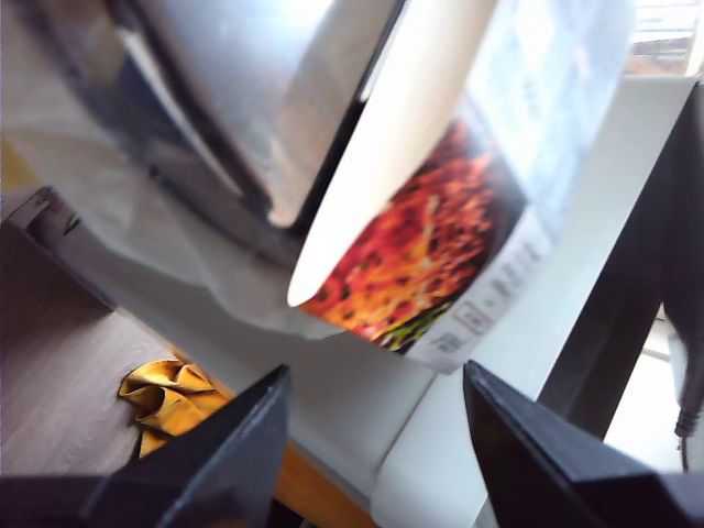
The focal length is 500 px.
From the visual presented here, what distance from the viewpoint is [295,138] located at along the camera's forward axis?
0.105 m

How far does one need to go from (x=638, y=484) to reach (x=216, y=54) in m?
0.092

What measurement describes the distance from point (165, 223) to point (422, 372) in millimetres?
188

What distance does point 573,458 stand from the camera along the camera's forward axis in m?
0.083

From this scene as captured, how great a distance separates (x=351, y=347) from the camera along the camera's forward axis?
12.15 inches

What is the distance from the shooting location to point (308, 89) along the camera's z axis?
10.3cm

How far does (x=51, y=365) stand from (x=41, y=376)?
0.019 metres

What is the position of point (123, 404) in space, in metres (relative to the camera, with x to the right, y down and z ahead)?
(-0.407, 0.221, 0.847)

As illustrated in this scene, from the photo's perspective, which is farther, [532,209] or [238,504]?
[532,209]

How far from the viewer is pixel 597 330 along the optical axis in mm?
427

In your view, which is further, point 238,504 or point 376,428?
point 376,428

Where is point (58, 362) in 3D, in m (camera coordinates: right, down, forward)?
(-0.453, 0.132, 0.743)

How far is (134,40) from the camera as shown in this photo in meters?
0.082

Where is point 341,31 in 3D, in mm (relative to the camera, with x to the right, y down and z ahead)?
(-5, -51, 104)

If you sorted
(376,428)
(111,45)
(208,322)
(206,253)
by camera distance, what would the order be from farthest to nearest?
(208,322) → (376,428) → (206,253) → (111,45)

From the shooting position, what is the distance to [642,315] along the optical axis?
41.7 cm

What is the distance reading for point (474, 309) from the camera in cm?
15.6

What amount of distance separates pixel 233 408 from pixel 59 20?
0.253 feet

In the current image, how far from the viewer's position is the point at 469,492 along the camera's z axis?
223 mm

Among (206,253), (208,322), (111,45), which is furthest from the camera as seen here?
(208,322)

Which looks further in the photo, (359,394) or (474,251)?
(359,394)

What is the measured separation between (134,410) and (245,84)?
0.902m

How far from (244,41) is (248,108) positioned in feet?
0.038
